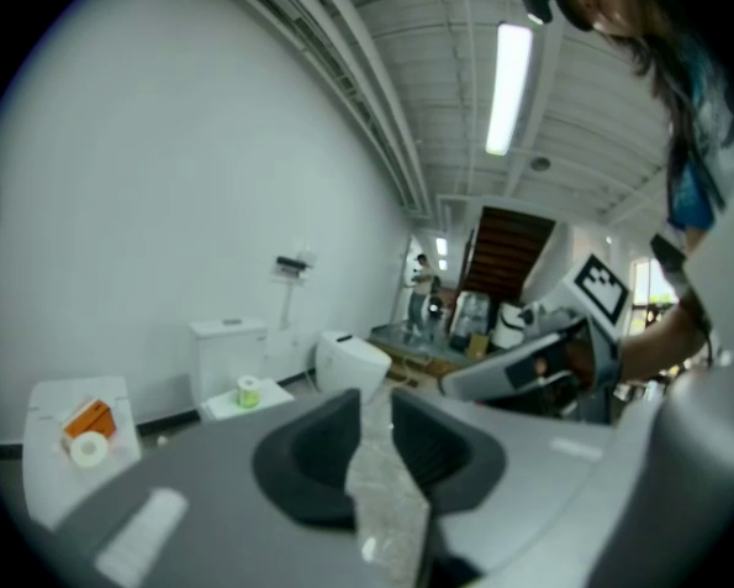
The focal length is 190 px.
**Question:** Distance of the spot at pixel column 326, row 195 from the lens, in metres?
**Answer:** 1.471

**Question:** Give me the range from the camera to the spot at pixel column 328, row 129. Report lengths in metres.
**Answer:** 1.247

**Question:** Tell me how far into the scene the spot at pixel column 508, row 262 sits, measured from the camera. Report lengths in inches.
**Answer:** 118.9

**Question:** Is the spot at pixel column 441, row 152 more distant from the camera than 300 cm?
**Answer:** no

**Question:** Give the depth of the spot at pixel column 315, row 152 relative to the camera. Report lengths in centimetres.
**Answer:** 123.0

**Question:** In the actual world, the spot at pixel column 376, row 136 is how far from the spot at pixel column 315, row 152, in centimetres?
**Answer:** 88.0

